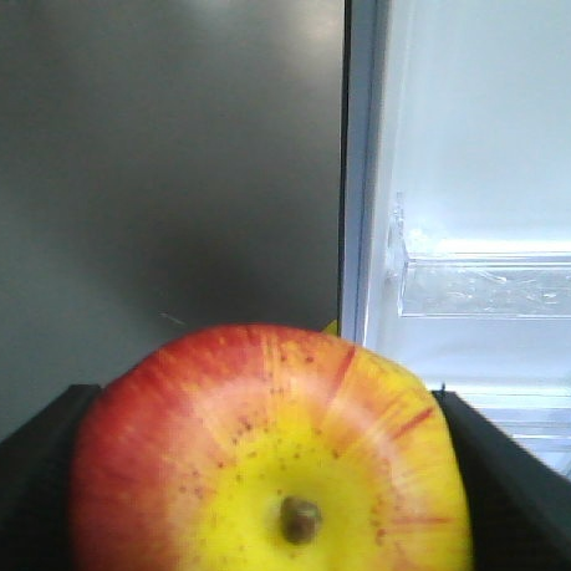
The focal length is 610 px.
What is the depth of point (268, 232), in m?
1.57
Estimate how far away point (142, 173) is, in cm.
176.1
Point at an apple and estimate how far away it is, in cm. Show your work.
Location: (265, 460)
Endpoints: (72, 460), (455, 460)
Span in pixels = 455 − 72 = 383 px
Actual span ≈ 5.8 cm
Distance from the camera = focal length × actual span / span in pixels = 610 × 5.8 / 383 = 9.2 cm
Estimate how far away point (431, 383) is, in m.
0.75
